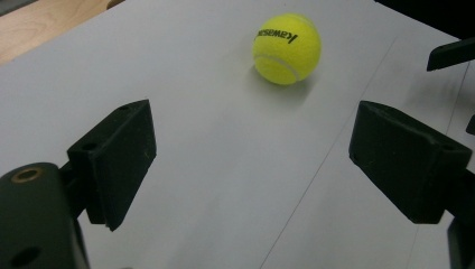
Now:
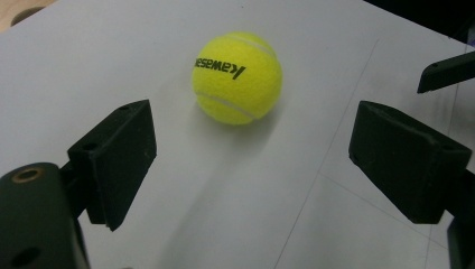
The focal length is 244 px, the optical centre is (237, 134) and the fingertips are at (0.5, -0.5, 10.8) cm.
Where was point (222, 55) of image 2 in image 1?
[281, 26]
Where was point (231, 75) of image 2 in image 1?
[287, 40]
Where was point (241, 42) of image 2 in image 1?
[295, 18]
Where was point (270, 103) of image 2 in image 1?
[311, 67]
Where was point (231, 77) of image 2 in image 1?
[287, 42]
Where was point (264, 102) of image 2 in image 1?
[308, 64]
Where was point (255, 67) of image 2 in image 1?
[304, 36]
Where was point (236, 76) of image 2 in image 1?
[290, 41]
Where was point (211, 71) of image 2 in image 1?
[272, 37]
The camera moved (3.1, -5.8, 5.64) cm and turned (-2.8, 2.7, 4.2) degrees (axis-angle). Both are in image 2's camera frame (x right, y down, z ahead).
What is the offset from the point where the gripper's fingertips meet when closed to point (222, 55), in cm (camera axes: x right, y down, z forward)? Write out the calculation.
Same point in image 1: (281, 26)
Lens distortion: small
Corrected for the turn = (281, 26) rotated by (2.8, -2.7, -4.2) degrees = (262, 10)
Parallax in y = 10 - 55 = -45 px
Pixels from centre = 10 - 134 = -124 px
Depth = (focal length · move down - pixels from centre · move ahead) / parallax = (244 · (-5.8) - (-124) · 5.64) / (-45) = (-1415.2 - (-699.36)) / (-45) = -715.84 / (-45) = 15.9 cm
Right of the camera = (x - centre x) · depth / focal length = (222 - 237) · 15.9 / 244 = -1.0 cm
Down from the camera = (y - centre y) · depth / focal length = (55 - 134) · 15.9 / 244 = -5.1 cm
Offset = (right, down, depth) - fingertips = (-1.0, -5.1, 15.9) - (0.5, -0.5, 10.8) = (-1.5, -4.6, 5.1) cm
Would the fingertips close on that exact spot? no
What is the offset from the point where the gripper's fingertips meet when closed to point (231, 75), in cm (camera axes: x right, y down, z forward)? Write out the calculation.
Same point in image 1: (287, 40)
Lens distortion: small
Corrected for the turn = (287, 40) rotated by (2.8, -2.7, -4.2) degrees = (269, 24)
Parallax in y = 24 - 75 = -51 px
Pixels from centre = 24 - 134 = -110 px
Depth = (focal length · move down - pixels from centre · move ahead) / parallax = (244 · (-5.8) - (-110) · 5.64) / (-51) = (-1415.2 - (-620.4)) / (-51) = -794.8 / (-51) = 15.6 cm
Right of the camera = (x - centre x) · depth / focal length = (231 - 237) · 15.6 / 244 = -0.4 cm
Down from the camera = (y - centre y) · depth / focal length = (75 - 134) · 15.6 / 244 = -3.8 cm
Offset = (right, down, depth) - fingertips = (-0.4, -3.8, 15.6) - (0.5, -0.5, 10.8) = (-0.9, -3.3, 4.8) cm
Would the fingertips close on that exact spot? no
